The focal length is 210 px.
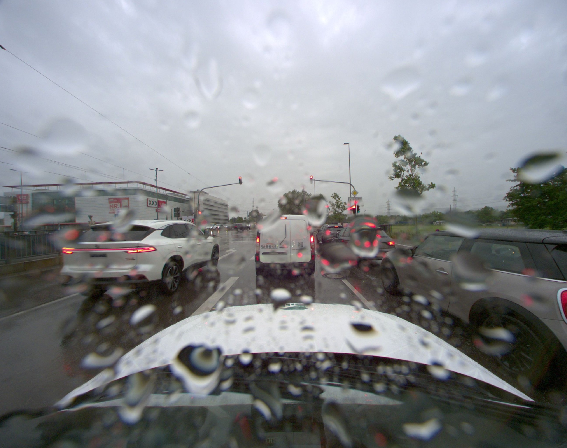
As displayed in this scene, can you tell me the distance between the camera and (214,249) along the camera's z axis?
292 inches

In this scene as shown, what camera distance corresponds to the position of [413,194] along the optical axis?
53.8 ft

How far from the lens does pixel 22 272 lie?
652 cm

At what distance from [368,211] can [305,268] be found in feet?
62.1

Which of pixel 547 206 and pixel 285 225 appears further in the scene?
pixel 547 206

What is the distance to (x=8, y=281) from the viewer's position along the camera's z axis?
5899 mm

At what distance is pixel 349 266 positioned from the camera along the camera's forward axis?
7309 millimetres

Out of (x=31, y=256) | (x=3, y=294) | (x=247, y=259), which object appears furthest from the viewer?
(x=31, y=256)

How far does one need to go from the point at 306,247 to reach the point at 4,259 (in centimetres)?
891

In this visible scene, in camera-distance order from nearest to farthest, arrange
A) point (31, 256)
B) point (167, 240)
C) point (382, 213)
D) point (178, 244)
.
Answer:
point (167, 240)
point (178, 244)
point (31, 256)
point (382, 213)

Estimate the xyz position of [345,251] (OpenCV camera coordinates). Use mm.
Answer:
(2199, 1058, 8058)

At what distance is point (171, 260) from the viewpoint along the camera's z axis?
15.2 feet

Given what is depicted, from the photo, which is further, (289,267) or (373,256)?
(373,256)

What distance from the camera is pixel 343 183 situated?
2323 cm

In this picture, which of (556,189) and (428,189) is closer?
(428,189)

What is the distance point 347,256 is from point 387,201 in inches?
667

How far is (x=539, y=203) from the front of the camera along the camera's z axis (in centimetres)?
2943

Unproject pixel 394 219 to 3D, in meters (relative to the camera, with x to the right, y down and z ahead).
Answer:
(10.98, -0.37, 21.84)

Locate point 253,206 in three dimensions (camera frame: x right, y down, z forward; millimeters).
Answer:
(-933, -441, 5844)

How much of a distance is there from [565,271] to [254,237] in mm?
5272

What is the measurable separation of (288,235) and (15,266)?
835 centimetres

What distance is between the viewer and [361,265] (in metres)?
7.20

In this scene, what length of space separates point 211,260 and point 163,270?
105 inches
